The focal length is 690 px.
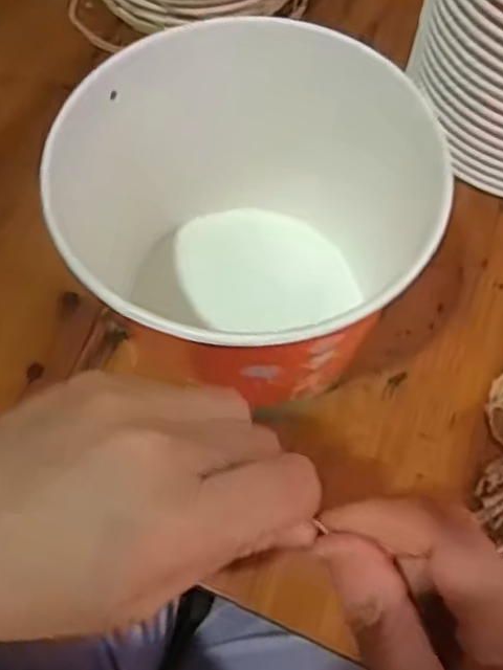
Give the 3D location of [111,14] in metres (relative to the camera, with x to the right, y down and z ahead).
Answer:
(-0.107, -0.247, 0.508)

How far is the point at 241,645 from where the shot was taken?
50.6cm

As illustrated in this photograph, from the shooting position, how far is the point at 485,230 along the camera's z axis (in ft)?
1.400

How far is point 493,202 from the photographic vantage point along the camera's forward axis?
1.431 ft

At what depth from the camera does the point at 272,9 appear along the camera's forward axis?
0.487m

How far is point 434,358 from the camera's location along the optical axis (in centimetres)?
38.9

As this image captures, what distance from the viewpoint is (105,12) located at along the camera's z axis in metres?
0.507

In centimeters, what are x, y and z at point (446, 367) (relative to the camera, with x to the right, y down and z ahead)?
(10.7, 1.6, 38.6)

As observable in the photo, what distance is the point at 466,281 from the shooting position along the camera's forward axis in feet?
1.350

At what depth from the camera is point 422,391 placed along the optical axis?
0.381 metres

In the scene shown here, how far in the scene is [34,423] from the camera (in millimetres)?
201

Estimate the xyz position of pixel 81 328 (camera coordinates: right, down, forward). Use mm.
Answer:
(-98, -6, 396)
